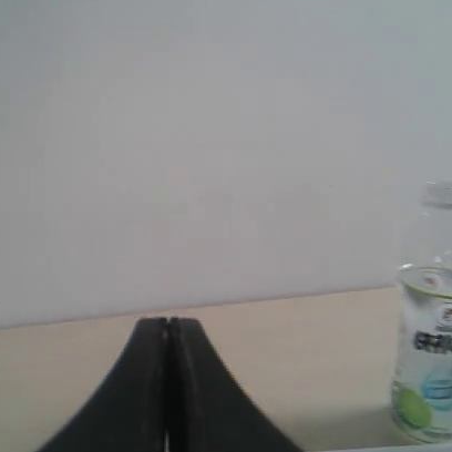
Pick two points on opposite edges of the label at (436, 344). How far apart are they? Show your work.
Real size ≈ 15.0 cm
Opposite edges: (429, 441), (443, 271)
Apparent size = √((443 - 429)² + (441 - 271)²) = 171 px
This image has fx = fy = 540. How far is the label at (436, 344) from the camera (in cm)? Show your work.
Depth = focal length · real size / apparent size = 540 · 15.0 / 171 = 47.4 cm
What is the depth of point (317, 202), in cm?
74.4
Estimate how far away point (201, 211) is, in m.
0.71
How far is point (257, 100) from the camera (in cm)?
68.3
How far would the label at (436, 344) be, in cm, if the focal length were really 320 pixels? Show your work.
Depth = focal length · real size / apparent size = 320 · 15.0 / 171 = 28.1 cm
